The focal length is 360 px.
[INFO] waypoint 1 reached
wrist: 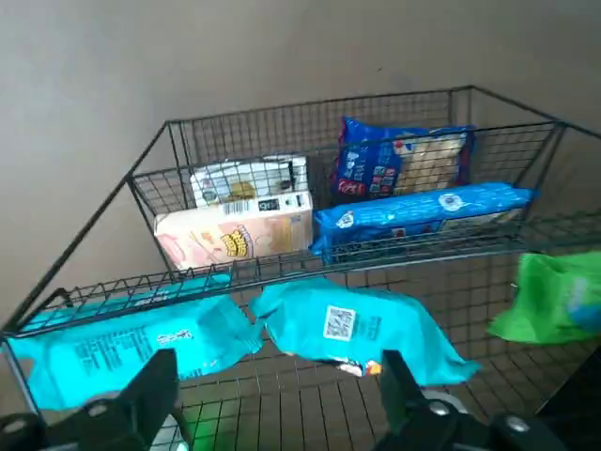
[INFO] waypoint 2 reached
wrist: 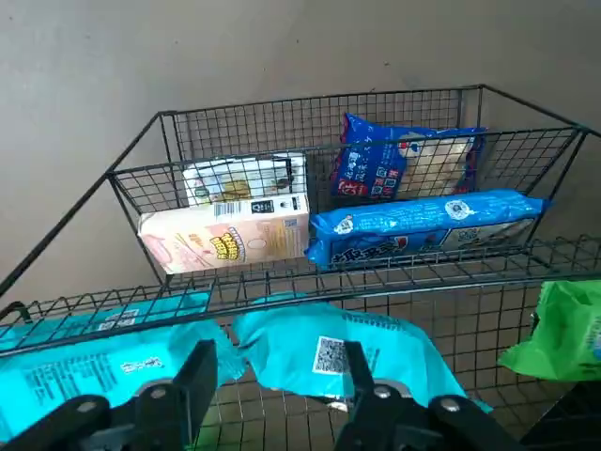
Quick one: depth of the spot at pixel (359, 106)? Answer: approximately 501 mm
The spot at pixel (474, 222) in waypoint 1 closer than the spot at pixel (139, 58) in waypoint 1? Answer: yes
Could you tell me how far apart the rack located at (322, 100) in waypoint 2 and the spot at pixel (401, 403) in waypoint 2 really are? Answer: approximately 454 mm
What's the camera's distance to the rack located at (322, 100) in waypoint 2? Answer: approximately 496 mm
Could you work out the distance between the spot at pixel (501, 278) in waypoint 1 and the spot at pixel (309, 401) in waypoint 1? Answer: approximately 411 mm
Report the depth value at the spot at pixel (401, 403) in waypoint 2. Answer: approximately 99 mm
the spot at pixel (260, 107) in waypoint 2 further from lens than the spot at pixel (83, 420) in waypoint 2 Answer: yes
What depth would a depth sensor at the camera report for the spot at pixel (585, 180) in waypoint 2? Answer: approximately 555 mm
